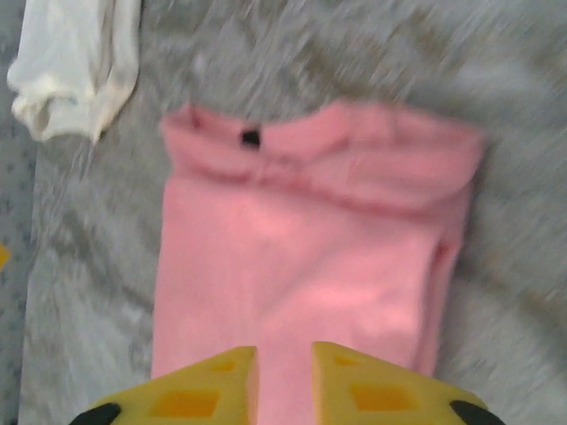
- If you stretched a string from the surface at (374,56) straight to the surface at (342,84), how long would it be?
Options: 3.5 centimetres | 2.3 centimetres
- 2.3 centimetres
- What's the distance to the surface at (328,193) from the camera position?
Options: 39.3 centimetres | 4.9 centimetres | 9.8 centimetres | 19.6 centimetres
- 19.6 centimetres
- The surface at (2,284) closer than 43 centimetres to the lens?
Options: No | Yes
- No
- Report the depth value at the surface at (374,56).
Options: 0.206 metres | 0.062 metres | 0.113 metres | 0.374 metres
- 0.206 metres
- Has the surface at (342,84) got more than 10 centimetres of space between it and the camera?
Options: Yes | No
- Yes
